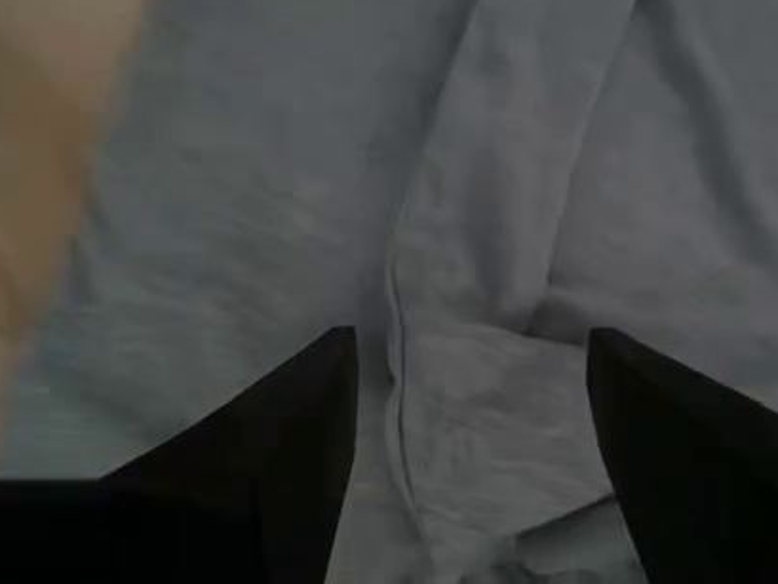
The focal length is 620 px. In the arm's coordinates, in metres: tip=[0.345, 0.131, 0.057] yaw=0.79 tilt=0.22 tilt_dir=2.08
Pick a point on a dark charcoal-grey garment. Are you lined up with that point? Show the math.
Dark charcoal-grey garment: at (522, 118)
Spot straight below the gripper: (447, 285)
Error right in the image ≈ 0.021 m
Error up in the image ≈ 0.043 m
Image right, in the arm's axes = (cos(yaw), sin(yaw)) = (cos(0.79), sin(0.79)) = (0.704, 0.710)
Image up, in the arm's axes = (-sin(yaw), cos(yaw)) = (-0.710, 0.704)
Move = error right * image right + error up * image up = 0.021 * (0.704, 0.710) + 0.043 * (-0.710, 0.704) = (-0.016, 0.045) m
New position = tip + move = (0.345, 0.131) + (-0.016, 0.045) = (0.329, 0.176) m
Distance to move = sqrt((-0.016)^2 + 0.045^2) = 0.048 m
Lined up (within 0.02 m)? 0.048 >= 0.02, so no
